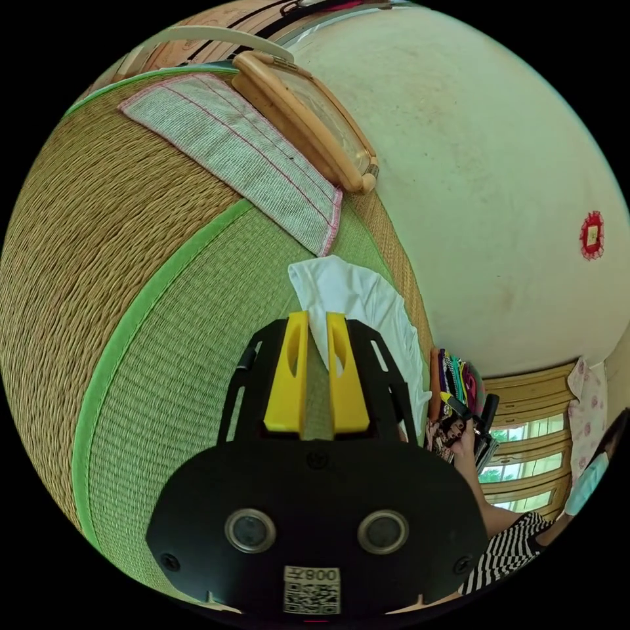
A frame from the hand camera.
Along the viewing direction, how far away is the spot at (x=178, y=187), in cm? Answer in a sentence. The spot at (x=178, y=187) sits 12.5 cm from the camera.
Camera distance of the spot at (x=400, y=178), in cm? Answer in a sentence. Along the camera's viewing axis, the spot at (x=400, y=178) is 54.9 cm out.
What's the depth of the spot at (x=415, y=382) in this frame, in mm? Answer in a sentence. Along the camera's viewing axis, the spot at (x=415, y=382) is 673 mm out.
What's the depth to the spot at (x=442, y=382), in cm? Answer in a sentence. Measured from the camera, the spot at (x=442, y=382) is 100.6 cm away.
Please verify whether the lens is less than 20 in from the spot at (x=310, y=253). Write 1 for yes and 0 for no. 1
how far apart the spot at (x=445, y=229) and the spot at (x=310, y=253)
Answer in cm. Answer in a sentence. The direct distance between the spot at (x=445, y=229) and the spot at (x=310, y=253) works out to 75.1 cm.
